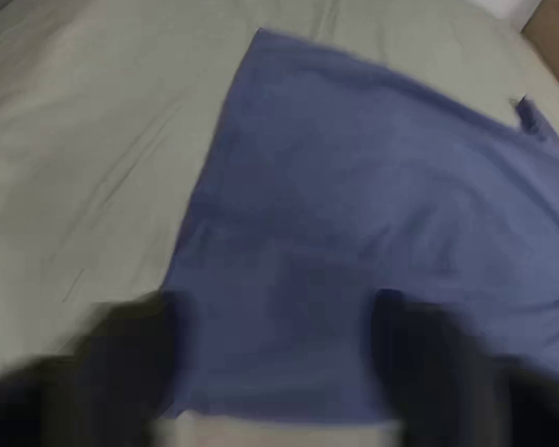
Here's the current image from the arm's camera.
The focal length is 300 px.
### Distance of the surface at 504,215 from the lens? [centimeters] Digits only.
28

### What's nearer the camera in this picture, the surface at 254,73 or the surface at 29,301?
surface at 29,301

### Tell me the distance from the camera to the surface at 130,271. [centimeters] Digits only.
18

### Say the depth of the surface at 334,419. [centimeters] Digits only.
18

### How far off is the surface at 225,381 from the surface at 494,94? [centimeters] Digits only.
58

### how far away is the surface at 225,381 from the camera in this shot
[centimeters] Digits only.
17

### what depth is the surface at 494,94 at
[centimeters] Digits only.
41

